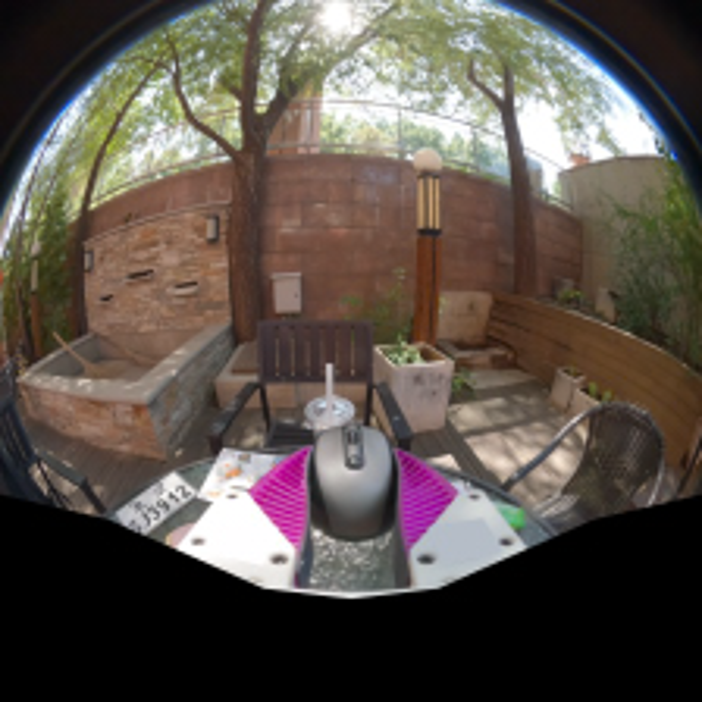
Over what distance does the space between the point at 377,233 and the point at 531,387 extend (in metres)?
2.504

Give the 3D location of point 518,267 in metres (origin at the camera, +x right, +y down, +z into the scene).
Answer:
(2.065, -1.014, 2.820)

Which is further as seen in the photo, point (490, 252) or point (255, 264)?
point (490, 252)

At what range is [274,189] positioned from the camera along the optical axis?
109.37 inches

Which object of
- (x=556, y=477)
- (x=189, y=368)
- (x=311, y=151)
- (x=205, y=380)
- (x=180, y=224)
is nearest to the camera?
(x=556, y=477)

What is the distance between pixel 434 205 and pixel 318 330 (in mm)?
1495

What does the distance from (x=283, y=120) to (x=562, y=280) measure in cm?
460.2

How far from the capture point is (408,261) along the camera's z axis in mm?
3278

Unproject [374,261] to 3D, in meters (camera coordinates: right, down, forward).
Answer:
(0.282, -1.080, 3.232)

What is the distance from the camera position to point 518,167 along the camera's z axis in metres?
2.380

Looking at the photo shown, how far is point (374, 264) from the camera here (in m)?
3.244

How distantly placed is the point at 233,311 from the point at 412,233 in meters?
2.356

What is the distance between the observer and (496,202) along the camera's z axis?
310.5cm

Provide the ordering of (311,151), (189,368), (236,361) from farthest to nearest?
(311,151) → (236,361) → (189,368)

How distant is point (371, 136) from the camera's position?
2.683 meters

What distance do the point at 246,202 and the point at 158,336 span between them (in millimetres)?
1986

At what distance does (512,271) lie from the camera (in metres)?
3.441

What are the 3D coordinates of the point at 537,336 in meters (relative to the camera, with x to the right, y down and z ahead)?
(2.052, -0.146, 2.518)

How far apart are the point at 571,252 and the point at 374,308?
3916 millimetres

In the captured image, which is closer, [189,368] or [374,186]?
[189,368]

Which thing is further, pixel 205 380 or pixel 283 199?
pixel 283 199

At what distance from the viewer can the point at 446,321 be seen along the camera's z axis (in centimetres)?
334.9

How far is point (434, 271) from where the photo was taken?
205.1 centimetres
